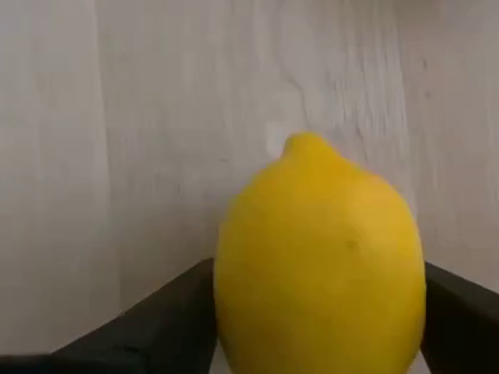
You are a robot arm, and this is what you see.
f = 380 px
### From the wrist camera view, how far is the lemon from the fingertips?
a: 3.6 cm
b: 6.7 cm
a: 3.6 cm

